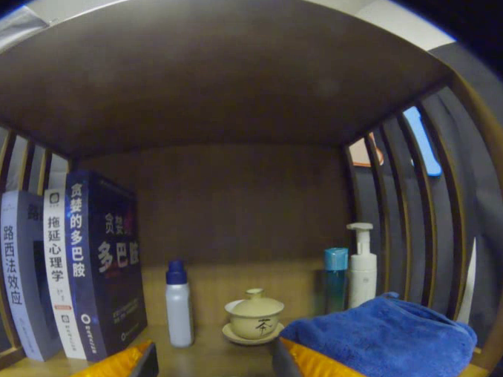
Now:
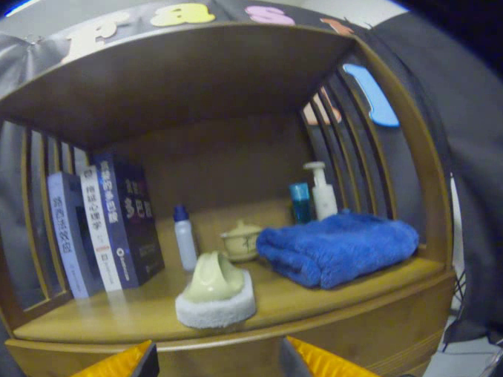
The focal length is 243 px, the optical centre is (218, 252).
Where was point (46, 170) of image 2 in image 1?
[2, 182]
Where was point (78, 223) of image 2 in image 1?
[34, 264]
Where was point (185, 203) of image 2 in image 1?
[183, 255]
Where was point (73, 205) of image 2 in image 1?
[30, 239]
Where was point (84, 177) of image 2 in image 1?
[48, 203]
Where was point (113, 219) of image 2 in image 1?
[78, 272]
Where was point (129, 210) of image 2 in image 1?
[104, 260]
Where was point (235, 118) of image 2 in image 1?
[265, 145]
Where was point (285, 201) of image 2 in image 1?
[312, 265]
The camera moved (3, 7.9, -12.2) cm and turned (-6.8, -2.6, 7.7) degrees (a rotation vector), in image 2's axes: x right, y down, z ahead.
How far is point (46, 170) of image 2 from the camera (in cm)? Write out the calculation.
In image 1: (2, 182)
Lens distortion: too large to triangulate
Depth ≈ 33.3 cm
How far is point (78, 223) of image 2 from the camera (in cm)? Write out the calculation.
In image 1: (34, 264)
Lens distortion: too large to triangulate
Depth ≈ 37.5 cm
